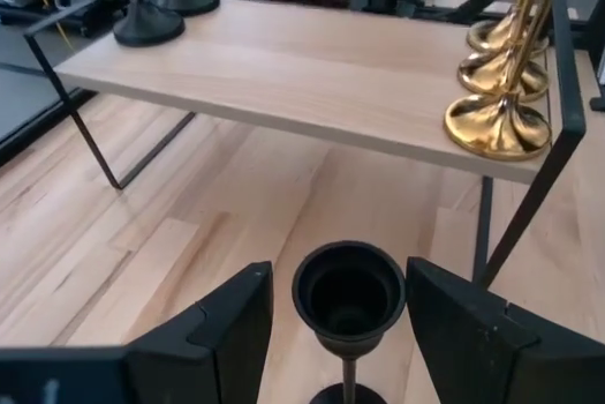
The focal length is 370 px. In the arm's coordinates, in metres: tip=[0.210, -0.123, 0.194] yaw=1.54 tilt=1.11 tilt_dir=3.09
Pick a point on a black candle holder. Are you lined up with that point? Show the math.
Black candle holder: pixel (349, 303)
Going straight down, the gripper lands at: (342, 280)
Error right in the picture ≈ 0.004 m
Error up in the picture ≈ -0.001 m
Picture right, in the arm's axes = (cos(yaw), sin(yaw)) = (cos(1.54), sin(1.54)) = (0.031, 1.000)
Picture up, in the arm's axes = (-sin(yaw), cos(yaw)) = (-1.000, 0.031)
Move = error right × picture right + error up × picture up = 0.004 × (0.031, 1.000) + (-0.001) × (-1.000, 0.031) = (0.001, 0.004) m
Goal = tip + move = (0.210, -0.123) + (0.001, 0.004) = (0.211, -0.119) m
Distance to move = √(0.001² + 0.004²) = 0.004 m
Lined up (within 0.02 m)? 0.004 < 0.02, so yes
